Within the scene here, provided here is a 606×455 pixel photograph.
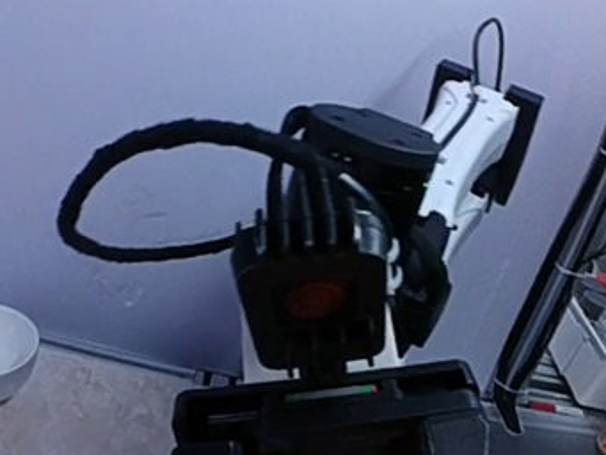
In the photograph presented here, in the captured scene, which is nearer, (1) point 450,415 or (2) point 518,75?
(1) point 450,415

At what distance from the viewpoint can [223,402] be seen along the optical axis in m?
0.196

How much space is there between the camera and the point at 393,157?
0.238 m

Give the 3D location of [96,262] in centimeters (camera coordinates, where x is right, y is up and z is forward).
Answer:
(-24.3, -3.9, 71.5)

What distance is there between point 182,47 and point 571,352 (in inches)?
26.21

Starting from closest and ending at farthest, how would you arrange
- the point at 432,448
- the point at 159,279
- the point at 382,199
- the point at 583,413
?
the point at 432,448, the point at 382,199, the point at 159,279, the point at 583,413

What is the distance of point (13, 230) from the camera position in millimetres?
699

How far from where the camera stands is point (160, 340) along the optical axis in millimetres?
757

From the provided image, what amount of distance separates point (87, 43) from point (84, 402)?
36.8 cm

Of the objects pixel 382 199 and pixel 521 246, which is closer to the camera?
pixel 382 199

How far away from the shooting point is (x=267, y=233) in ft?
0.459

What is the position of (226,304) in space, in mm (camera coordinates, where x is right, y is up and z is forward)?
(-91, -91, 736)

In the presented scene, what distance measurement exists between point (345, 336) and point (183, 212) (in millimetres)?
548

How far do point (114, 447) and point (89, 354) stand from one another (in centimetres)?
15.7

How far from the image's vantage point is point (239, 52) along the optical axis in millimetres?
617

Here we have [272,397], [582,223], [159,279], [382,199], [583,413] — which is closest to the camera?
[272,397]

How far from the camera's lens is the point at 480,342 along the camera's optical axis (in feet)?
2.485

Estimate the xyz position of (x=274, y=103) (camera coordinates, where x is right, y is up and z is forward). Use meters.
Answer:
(-0.030, 0.127, 0.638)

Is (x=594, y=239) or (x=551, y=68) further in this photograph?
(x=594, y=239)

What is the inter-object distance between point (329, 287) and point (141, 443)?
50.1 centimetres

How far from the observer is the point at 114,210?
0.688 metres

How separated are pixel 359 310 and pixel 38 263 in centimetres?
65.5

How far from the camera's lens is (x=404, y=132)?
26.2cm
